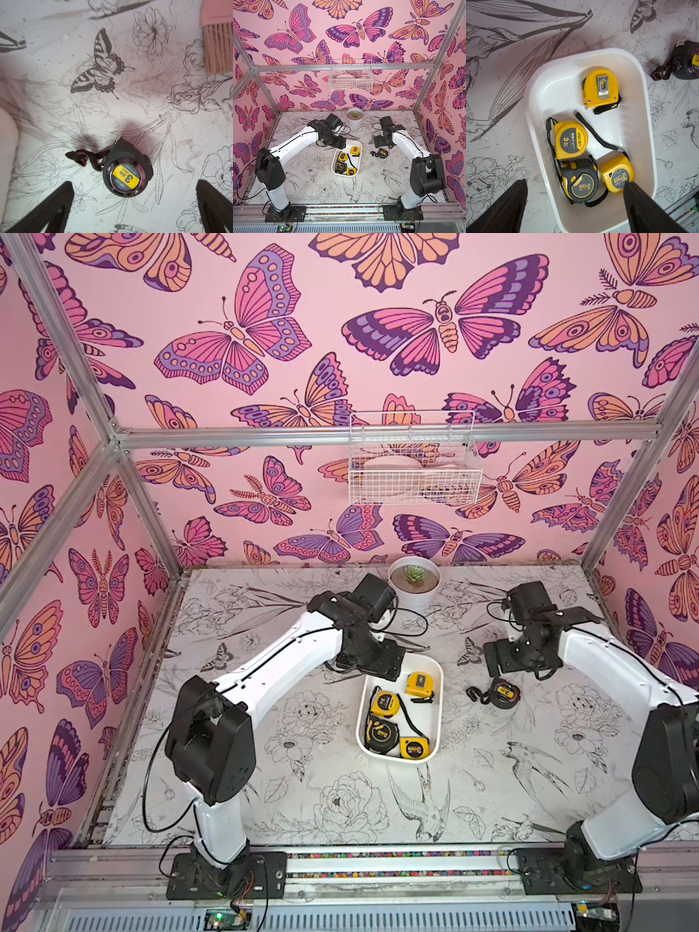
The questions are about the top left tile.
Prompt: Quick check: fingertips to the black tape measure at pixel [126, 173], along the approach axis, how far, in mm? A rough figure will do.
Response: about 52 mm

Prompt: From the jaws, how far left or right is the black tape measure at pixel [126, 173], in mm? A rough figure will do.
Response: left 12 mm

